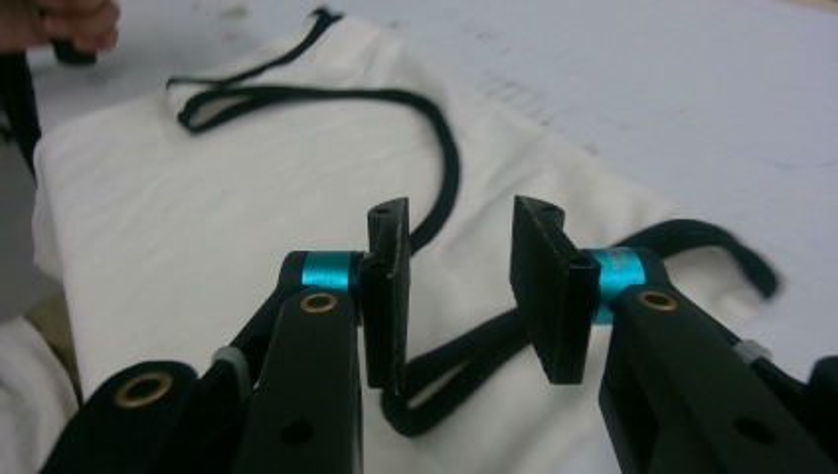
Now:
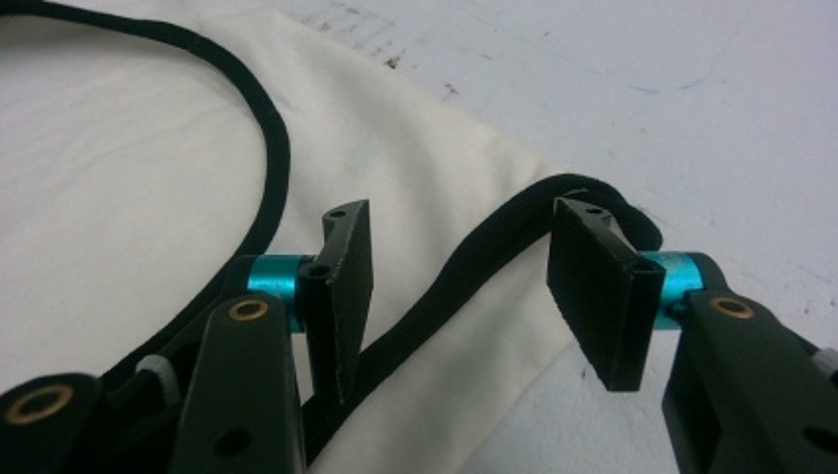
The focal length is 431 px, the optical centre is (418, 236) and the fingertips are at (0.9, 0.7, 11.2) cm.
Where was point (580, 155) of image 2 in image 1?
[708, 211]
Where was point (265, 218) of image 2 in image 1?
[420, 234]
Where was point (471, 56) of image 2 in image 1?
[611, 125]
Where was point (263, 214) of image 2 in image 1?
[420, 231]
